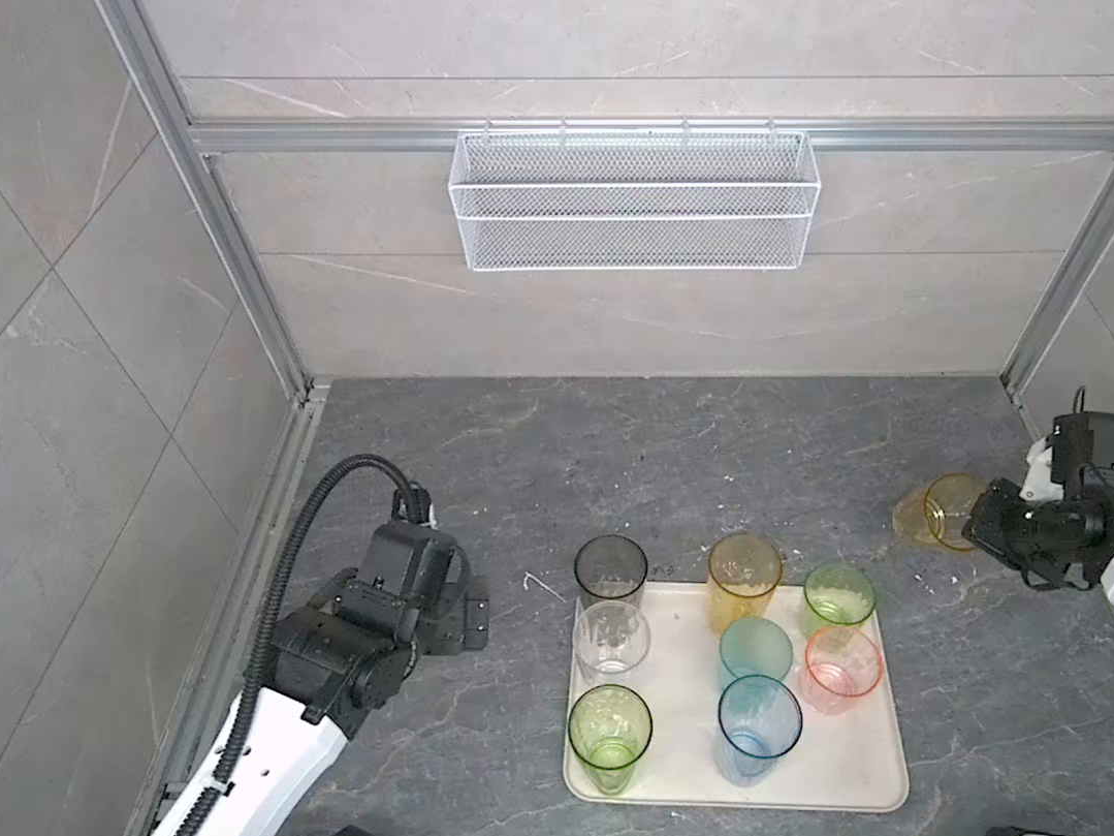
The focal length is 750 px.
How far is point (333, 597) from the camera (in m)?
0.685
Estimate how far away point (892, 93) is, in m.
0.924
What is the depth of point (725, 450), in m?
1.144
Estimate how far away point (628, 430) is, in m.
1.171
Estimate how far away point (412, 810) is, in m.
0.818
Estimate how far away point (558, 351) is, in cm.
123.9
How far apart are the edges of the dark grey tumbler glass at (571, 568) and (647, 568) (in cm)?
8.8
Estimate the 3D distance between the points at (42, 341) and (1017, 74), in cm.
110.3
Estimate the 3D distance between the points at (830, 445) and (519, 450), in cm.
47.5
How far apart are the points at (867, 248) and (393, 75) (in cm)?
67.5
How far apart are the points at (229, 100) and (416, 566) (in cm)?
70.7
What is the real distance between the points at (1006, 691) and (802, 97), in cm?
76.2
